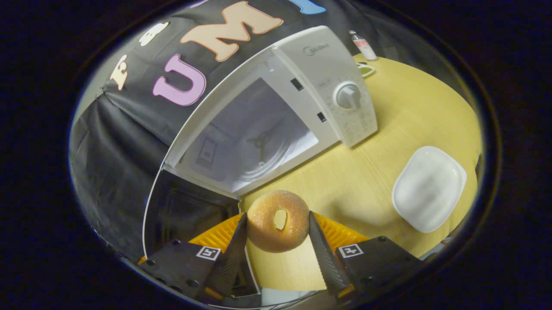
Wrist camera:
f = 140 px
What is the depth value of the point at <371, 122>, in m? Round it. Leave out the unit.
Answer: 0.20
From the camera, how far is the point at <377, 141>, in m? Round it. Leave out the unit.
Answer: 0.22
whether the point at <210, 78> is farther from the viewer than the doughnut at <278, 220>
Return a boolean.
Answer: True
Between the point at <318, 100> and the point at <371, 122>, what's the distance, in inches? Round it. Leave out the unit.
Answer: 5
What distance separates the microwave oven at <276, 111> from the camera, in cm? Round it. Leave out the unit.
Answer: 44
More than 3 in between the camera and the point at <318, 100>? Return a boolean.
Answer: True
